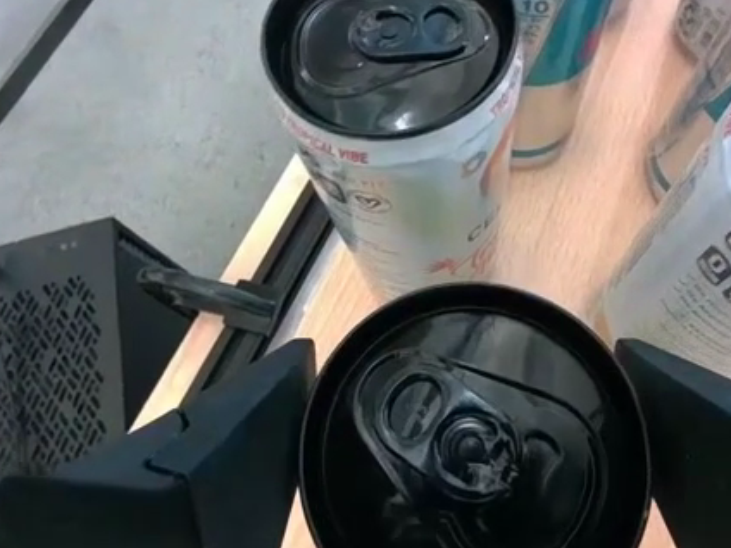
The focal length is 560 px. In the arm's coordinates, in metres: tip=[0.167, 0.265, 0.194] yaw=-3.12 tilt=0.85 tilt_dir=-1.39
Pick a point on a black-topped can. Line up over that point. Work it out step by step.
Black-topped can: pixel (476, 426)
Going straight down, the gripper lands at: (465, 364)
Gap right in the image ≈ 0.003 m
Gap up in the image ≈ -0.016 m
Image right, in the arm's axes = (cos(yaw), sin(yaw)) = (cos(-3.12), sin(-3.12)) = (-1.000, -0.022)
Image up, in the arm's axes = (-sin(yaw), cos(yaw)) = (0.022, -1.000)
Move = gap right × image right + gap up × image up = 0.003 × (-1.000, -0.022) + (-0.016) × (0.022, -1.000) = (-0.003, 0.016) m
Goal = tip + move = (0.167, 0.265) + (-0.003, 0.016) = (0.164, 0.281) m
Distance to move = √((-0.003)² + 0.016²) = 0.016 m
Lined up to begin with (within 0.02 m)? 0.016 < 0.02, so yes
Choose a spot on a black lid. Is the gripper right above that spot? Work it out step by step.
Black lid: pixel (395, 97)
Going straight down, the gripper lands at: (465, 364)
Gap right in the image ≈ -0.010 m
Gap up in the image ≈ 0.050 m
Image right, in the arm's axes = (cos(yaw), sin(yaw)) = (cos(-3.12), sin(-3.12)) = (-1.000, -0.022)
Image up, in the arm's axes = (-sin(yaw), cos(yaw)) = (0.022, -1.000)
Move = gap right × image right + gap up × image up = -0.010 × (-1.000, -0.022) + 0.050 × (0.022, -1.000) = (0.011, -0.050) m
Goal = tip + move = (0.167, 0.265) + (0.011, -0.050) = (0.178, 0.215) m
Distance to move = √(0.011² + (-0.050)²) = 0.051 m
Lined up (within 0.02 m)? 0.051 ≥ 0.02, so no
